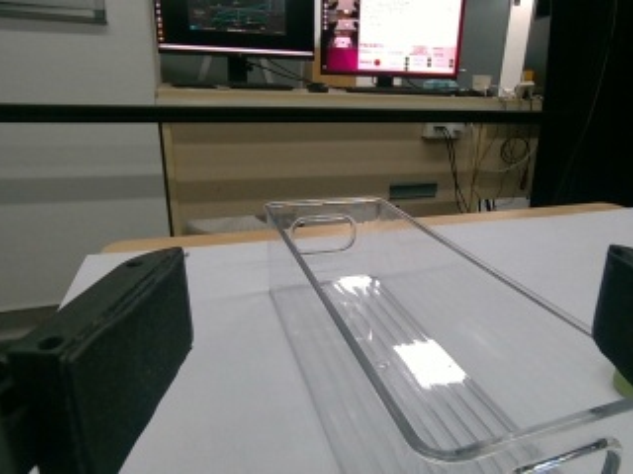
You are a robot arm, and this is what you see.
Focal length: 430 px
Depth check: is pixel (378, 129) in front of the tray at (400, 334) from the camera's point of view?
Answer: No
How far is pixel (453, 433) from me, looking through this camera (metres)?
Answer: 0.212 metres
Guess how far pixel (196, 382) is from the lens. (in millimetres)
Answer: 255 millimetres
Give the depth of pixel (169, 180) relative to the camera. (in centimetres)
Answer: 143.4 centimetres
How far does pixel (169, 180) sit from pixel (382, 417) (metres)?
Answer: 1.414 metres
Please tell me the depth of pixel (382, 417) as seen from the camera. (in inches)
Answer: 5.3 inches
